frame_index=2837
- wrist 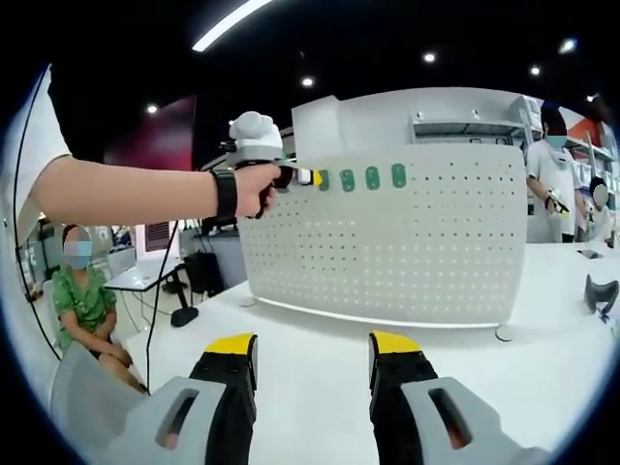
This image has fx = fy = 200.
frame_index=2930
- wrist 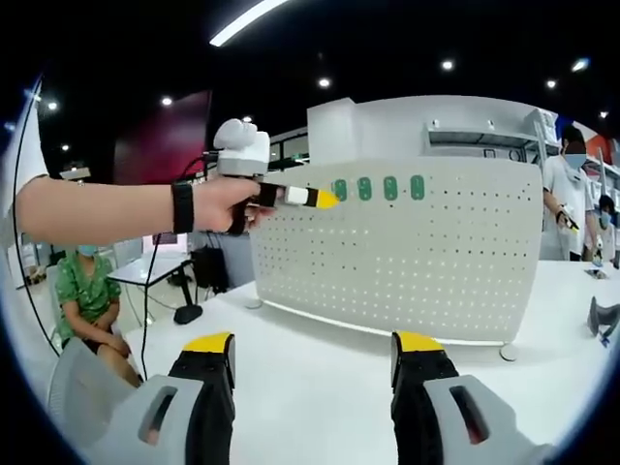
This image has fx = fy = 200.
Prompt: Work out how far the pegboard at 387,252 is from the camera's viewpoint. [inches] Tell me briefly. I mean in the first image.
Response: Somewhere near 15.1 inches.

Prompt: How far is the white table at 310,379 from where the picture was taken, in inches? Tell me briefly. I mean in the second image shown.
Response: Close to 11.7 inches.

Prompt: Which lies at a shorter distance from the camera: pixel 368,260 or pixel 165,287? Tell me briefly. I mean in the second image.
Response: Pixel 368,260 is nearer the lens.

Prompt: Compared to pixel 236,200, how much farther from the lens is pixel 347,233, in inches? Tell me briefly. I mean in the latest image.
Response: 7.2 inches.

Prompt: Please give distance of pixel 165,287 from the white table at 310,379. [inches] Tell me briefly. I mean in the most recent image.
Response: ~127.2 inches

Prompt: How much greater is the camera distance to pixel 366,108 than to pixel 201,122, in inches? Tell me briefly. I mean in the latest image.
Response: 76.3 inches farther.

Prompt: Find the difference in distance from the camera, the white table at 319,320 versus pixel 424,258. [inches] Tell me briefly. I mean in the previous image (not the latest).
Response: Just about 4.8 inches.

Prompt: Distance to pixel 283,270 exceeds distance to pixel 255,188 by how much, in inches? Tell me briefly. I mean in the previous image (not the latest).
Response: Approximately 11.0 inches.

